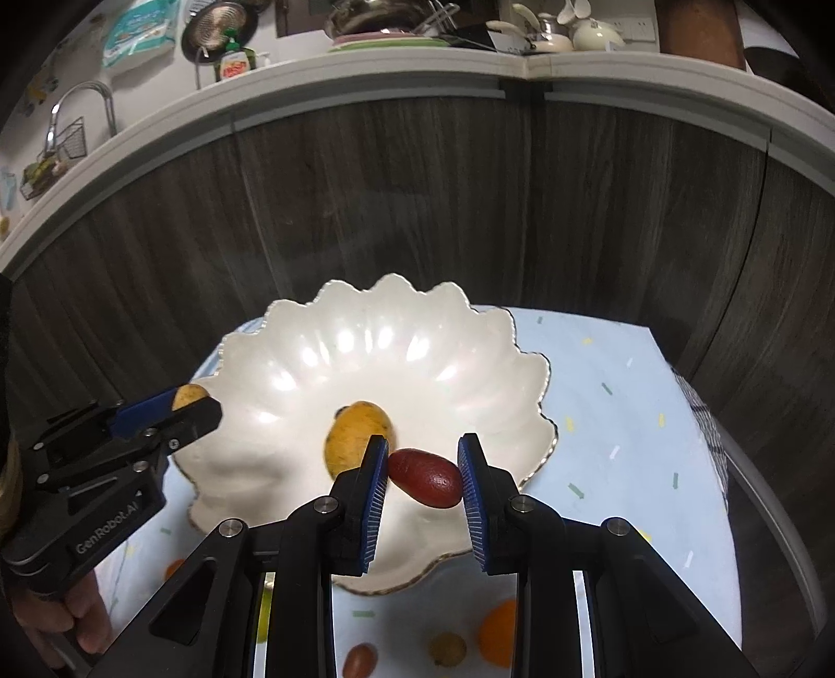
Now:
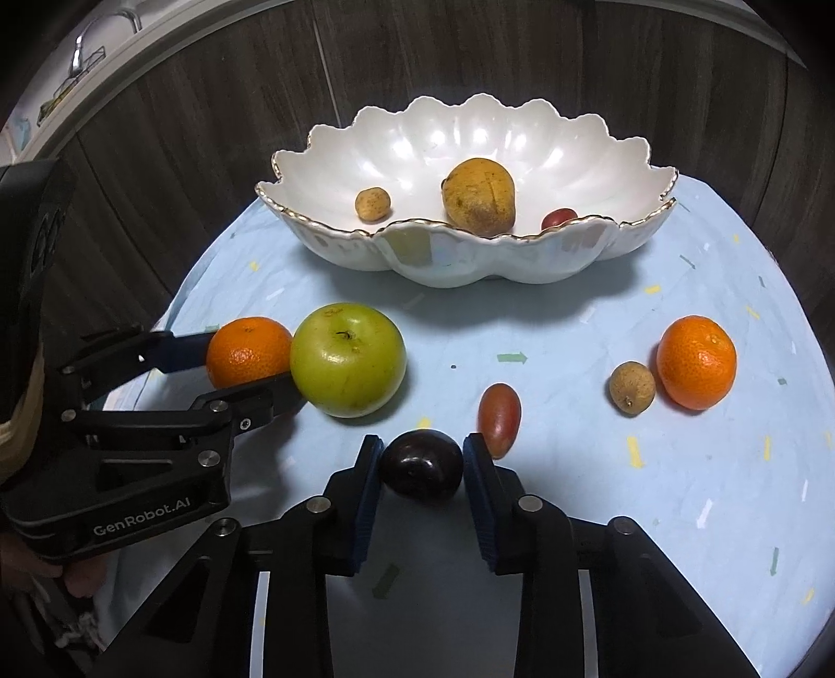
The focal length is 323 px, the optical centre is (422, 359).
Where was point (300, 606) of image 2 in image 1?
on the gripper
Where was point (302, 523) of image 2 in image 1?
on the gripper
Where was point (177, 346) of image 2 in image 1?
moved
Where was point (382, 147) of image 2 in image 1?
[289, 351]
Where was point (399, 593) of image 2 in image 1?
out of view
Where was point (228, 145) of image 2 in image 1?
[172, 294]
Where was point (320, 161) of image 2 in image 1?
[229, 382]
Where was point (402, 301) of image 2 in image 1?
hidden
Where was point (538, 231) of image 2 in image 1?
hidden
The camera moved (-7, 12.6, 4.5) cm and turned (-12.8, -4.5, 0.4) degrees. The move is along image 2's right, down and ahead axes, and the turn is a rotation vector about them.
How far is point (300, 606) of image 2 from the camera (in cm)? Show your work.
Match in image 1: it moves with the camera, so can't triangulate
Estimated depth ≈ 4.5 cm
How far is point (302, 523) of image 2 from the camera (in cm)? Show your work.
Match in image 1: it moves with the camera, so can't triangulate
Estimated depth ≈ 6.9 cm
